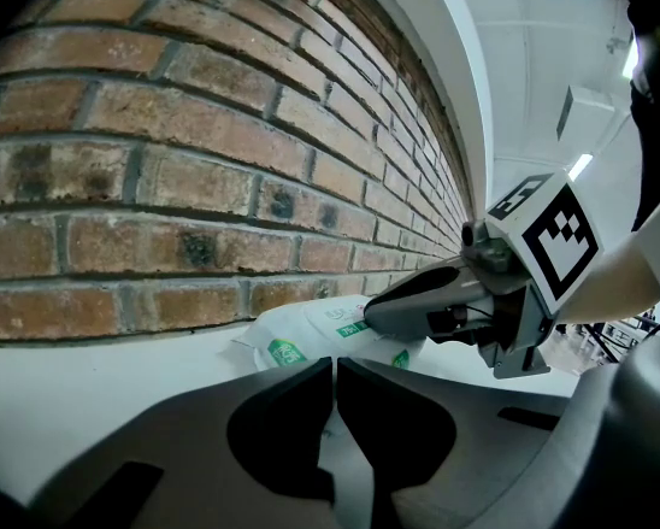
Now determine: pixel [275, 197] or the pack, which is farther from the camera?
pixel [275, 197]
